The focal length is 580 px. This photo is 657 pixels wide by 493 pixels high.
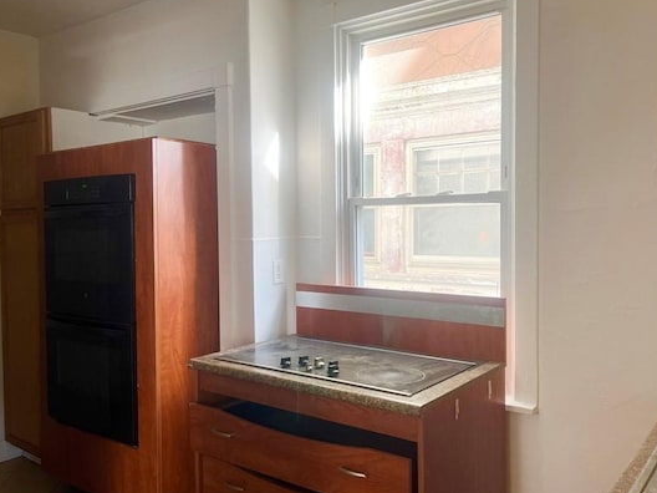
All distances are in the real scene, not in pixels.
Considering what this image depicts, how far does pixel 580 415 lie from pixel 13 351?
2.92 m

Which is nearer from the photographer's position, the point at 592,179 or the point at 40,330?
the point at 592,179

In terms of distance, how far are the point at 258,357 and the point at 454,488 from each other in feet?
2.79

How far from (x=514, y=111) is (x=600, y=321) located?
2.57 ft

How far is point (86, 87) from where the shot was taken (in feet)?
10.5

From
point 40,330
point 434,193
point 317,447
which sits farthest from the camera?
point 40,330

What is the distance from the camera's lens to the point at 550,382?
204cm

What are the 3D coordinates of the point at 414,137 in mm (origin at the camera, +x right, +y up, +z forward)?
(358, 451, 2400)

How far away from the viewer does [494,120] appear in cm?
220

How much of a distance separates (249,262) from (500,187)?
42.5 inches

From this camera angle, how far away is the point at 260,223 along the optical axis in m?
2.52

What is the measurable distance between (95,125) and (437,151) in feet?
6.43

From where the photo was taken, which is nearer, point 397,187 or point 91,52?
point 397,187

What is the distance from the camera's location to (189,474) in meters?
2.51

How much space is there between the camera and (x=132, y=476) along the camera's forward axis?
2.48 m

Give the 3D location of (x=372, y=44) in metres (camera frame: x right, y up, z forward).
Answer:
(0.19, 0.89, 2.54)

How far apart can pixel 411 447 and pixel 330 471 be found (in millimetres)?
300

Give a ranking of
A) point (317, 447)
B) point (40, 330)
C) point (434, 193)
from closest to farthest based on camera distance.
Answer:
point (317, 447), point (434, 193), point (40, 330)

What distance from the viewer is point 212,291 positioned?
261 centimetres

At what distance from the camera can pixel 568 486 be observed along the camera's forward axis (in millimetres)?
2015

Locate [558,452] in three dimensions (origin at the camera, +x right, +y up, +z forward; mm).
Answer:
(800, -717, 2030)

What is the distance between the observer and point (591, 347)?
6.40 feet

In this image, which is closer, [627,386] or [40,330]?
[627,386]
